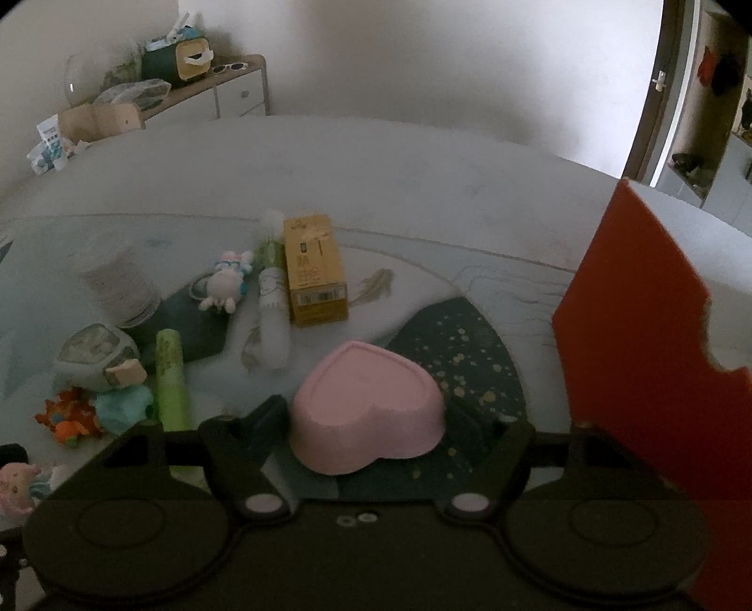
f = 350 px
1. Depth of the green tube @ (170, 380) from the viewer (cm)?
Close to 15.1 cm.
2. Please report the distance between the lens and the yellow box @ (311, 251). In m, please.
Somewhere near 0.193 m.
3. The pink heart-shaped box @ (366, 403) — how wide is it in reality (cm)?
6.0 cm or so.
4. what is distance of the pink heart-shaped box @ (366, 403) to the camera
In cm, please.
13.4 cm from the camera.
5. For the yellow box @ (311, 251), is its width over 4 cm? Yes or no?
no
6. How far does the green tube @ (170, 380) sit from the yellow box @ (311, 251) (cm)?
Somewhere around 10.4 cm.
